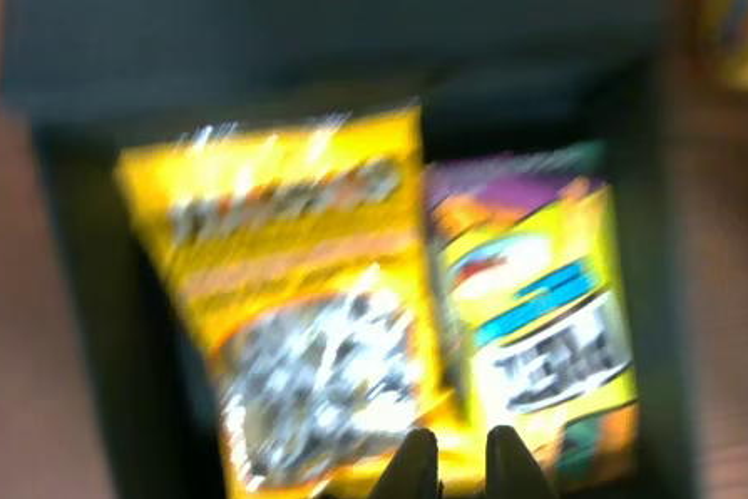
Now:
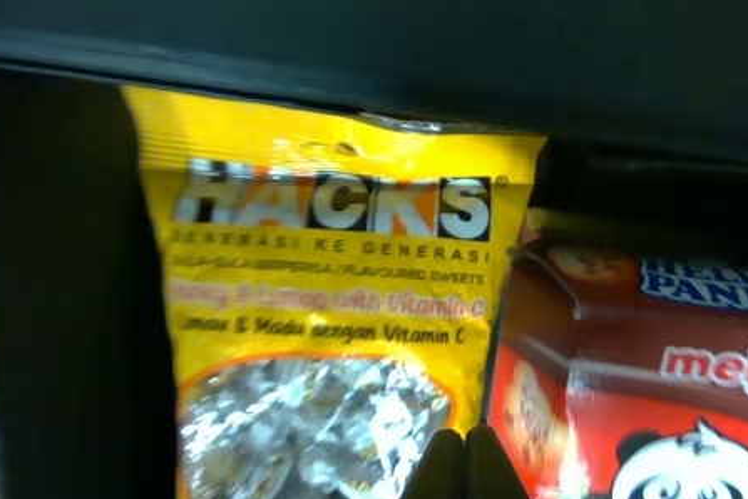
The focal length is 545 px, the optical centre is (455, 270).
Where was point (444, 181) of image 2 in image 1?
[362, 162]
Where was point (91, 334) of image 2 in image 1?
[129, 336]
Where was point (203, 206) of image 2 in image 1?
[192, 225]
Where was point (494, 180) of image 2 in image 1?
[395, 151]
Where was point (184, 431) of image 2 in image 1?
[219, 396]
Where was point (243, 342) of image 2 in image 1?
[249, 308]
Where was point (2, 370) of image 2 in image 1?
[82, 346]
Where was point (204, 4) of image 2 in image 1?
[192, 46]
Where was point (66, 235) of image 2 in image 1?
[102, 254]
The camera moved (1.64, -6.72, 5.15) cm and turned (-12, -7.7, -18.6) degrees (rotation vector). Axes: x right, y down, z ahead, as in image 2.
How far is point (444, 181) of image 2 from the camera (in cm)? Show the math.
Match in image 1: (362, 162)
Lens distortion: small
Without the rotation = (362, 162) rotated by (12, 7.7, 18.6) degrees = (492, 26)
Disparity in y = 26 - 181 = -155 px
Pixels from centre = 26 - 270 = -244 px
Depth = (focal length · move down - pixels from centre · move ahead) / disparity = (545 · (-6.72) - (-244) · 5.15) / (-155) = (-3662.4 - (-1256.6)) / (-155) = -2405.8 / (-155) = 15.5 cm
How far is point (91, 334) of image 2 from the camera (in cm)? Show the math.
Match in image 1: (129, 336)
Lens distortion: small
Without the rotation = (129, 336) rotated by (12, 7.7, 18.6) degrees = (231, 132)
Disparity in y = 132 - 334 = -202 px
Pixels from centre = 132 - 270 = -138 px
Depth = (focal length · move down - pixels from centre · move ahead) / disparity = (545 · (-6.72) - (-138) · 5.15) / (-202) = (-3662.4 - (-710.7)) / (-202) = -2951.7 / (-202) = 14.6 cm
